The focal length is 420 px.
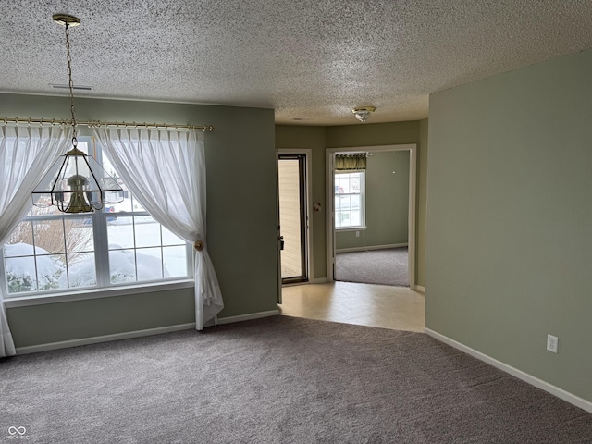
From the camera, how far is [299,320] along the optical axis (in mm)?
4746

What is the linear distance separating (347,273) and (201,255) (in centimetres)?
332

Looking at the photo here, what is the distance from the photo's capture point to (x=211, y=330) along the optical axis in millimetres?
4461

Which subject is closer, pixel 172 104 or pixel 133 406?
pixel 133 406

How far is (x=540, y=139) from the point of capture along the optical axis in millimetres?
2992

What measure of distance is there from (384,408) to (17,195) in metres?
3.54

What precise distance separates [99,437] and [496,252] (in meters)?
3.16

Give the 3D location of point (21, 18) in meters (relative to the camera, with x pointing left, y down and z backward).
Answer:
(1.34, -1.00, -2.04)

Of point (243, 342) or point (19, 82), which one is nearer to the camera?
point (19, 82)

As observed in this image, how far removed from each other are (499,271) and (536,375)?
2.64 ft

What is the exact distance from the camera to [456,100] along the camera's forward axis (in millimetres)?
3701

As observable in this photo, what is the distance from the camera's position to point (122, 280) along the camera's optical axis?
429 cm

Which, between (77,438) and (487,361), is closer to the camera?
(77,438)

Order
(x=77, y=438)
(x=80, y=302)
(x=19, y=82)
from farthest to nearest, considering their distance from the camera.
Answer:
1. (x=80, y=302)
2. (x=19, y=82)
3. (x=77, y=438)

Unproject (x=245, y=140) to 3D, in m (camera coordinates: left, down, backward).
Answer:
(0.56, -0.91, -4.63)

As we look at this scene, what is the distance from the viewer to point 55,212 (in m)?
4.01

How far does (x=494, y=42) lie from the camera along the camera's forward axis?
2.52 meters

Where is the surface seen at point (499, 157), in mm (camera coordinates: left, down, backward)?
(-1625, -512, -3318)

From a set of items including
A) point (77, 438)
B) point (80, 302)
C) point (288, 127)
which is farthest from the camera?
point (288, 127)

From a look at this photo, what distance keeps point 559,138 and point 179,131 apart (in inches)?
132

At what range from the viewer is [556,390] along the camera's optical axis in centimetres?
298

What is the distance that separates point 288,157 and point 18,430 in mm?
4507

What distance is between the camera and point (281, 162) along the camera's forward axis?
6.20 meters
